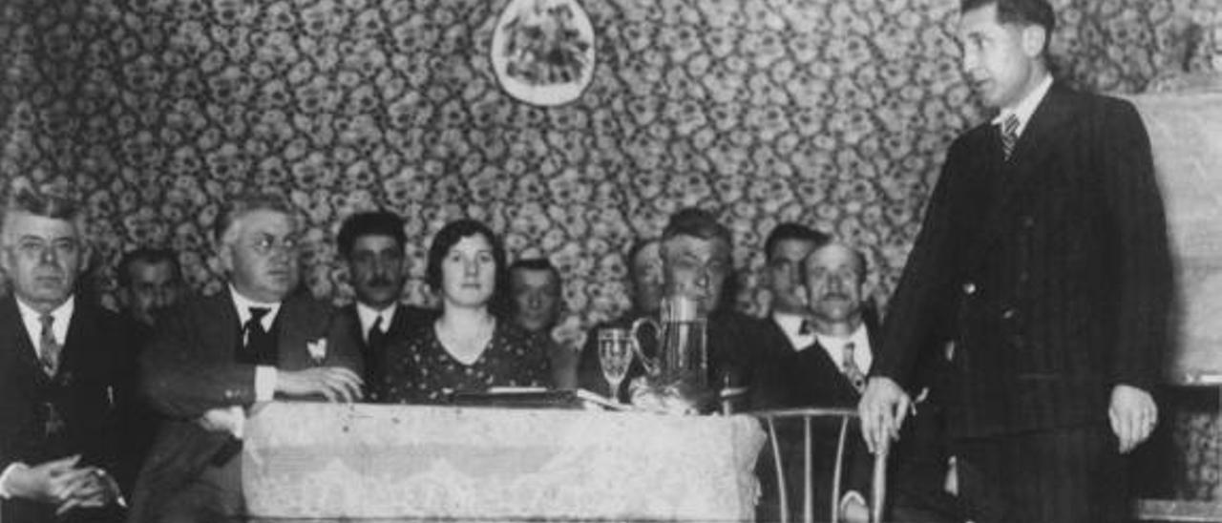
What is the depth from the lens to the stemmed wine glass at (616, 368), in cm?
388.3
